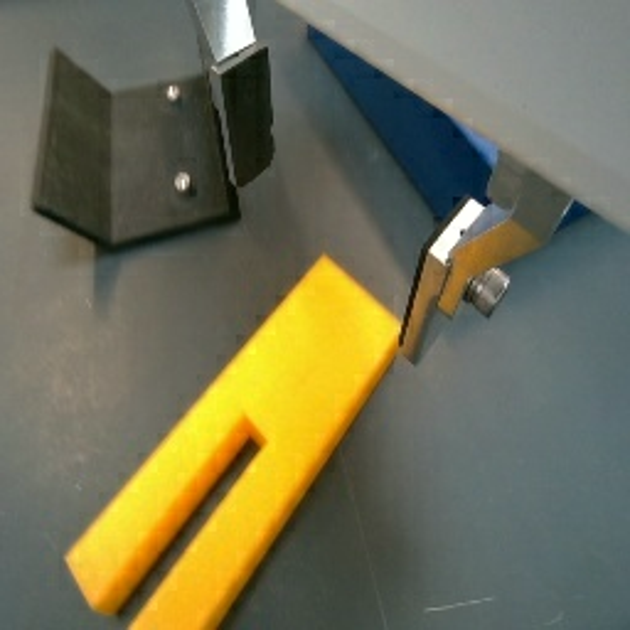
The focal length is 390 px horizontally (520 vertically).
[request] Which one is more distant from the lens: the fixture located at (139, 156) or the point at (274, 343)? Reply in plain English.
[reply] The fixture located at (139, 156) is the farther one.
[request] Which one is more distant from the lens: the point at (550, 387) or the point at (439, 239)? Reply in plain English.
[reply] The point at (550, 387) is the farther one.
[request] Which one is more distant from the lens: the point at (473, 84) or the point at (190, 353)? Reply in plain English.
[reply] The point at (190, 353) is the farther one.
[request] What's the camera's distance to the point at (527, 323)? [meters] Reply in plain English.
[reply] That's 0.211 m.
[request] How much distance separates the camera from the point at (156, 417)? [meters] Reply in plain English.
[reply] It's about 0.186 m away.
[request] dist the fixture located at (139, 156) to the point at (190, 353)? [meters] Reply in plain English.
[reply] Somewhere around 0.122 m.
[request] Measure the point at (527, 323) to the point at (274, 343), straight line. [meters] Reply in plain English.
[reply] Just about 0.141 m.
